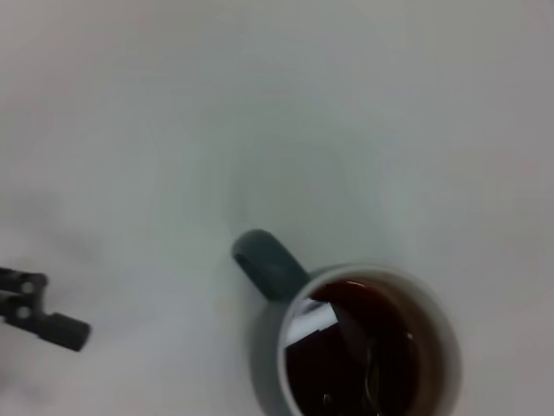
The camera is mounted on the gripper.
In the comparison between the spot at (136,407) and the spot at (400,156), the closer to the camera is the spot at (136,407).
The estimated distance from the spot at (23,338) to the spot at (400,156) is 235 mm.
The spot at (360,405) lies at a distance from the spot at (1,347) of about 189 mm.
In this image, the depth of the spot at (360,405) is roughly 316 mm.
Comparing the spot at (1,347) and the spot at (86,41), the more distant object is the spot at (86,41).
